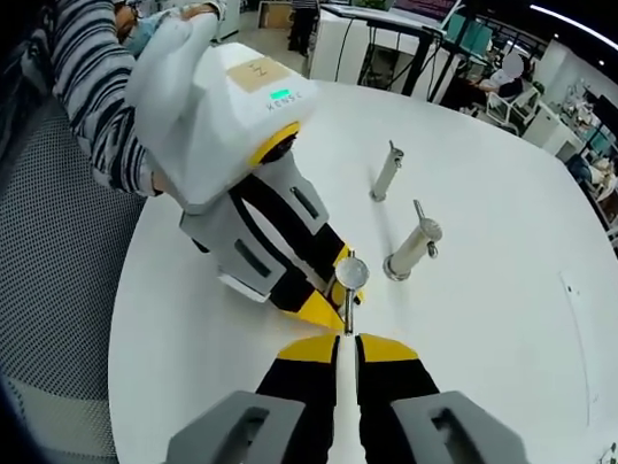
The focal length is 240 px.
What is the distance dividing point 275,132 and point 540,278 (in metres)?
0.370

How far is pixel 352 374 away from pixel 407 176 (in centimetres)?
24.0

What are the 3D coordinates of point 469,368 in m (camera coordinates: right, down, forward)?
(0.139, 0.124, 0.157)

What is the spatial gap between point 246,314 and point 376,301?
105 millimetres

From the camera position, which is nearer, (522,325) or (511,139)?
(522,325)

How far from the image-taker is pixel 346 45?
1461 millimetres

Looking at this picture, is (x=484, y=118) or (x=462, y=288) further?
(x=484, y=118)

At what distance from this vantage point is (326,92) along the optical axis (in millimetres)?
402

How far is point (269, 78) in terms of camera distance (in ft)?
0.249

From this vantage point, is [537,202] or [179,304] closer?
[179,304]

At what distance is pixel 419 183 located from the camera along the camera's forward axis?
283mm

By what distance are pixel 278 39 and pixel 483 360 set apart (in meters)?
4.487

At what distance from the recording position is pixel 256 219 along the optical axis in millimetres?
225

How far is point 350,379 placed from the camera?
15.4 centimetres

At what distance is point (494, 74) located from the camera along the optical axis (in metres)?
1.400

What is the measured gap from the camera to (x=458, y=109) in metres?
1.686

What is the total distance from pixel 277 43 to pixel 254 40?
1.475 ft

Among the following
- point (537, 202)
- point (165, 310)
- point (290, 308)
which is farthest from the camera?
point (537, 202)

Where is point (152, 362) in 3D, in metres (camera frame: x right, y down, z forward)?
(-0.126, 0.101, 0.141)

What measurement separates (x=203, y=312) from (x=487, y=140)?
1.970ft

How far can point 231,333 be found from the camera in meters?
0.165

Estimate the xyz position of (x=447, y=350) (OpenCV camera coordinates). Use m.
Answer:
(0.117, 0.104, 0.167)

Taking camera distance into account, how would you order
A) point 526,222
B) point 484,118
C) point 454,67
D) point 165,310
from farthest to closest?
1. point 484,118
2. point 454,67
3. point 526,222
4. point 165,310
